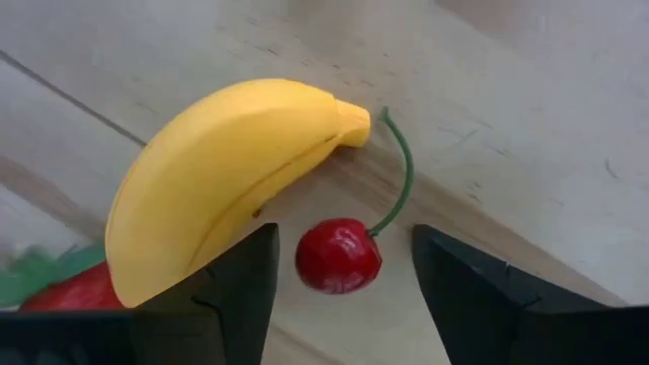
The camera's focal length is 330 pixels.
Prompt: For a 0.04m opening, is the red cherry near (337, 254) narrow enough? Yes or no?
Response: yes

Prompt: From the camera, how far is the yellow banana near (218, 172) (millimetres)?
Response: Depth: 80mm.

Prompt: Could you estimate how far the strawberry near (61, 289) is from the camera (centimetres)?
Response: 10.3cm, roughly.

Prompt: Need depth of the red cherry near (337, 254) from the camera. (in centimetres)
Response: It's about 9.1cm away.

